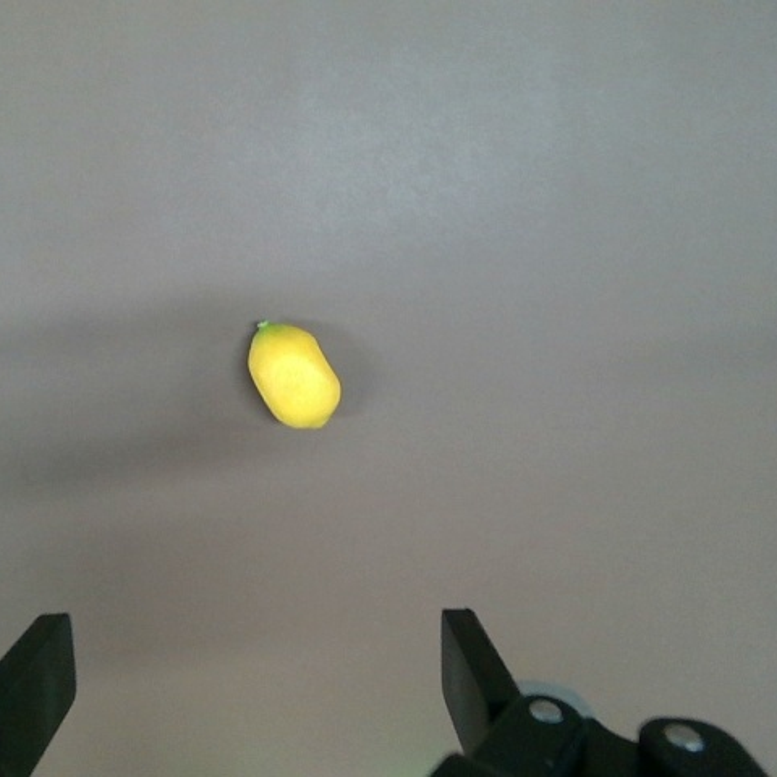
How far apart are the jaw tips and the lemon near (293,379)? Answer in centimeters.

30.9

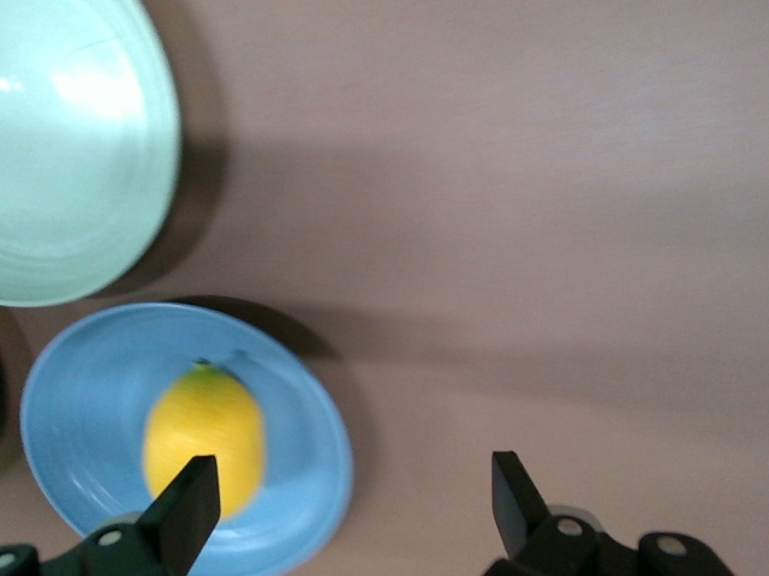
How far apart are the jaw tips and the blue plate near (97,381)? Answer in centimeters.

20.4

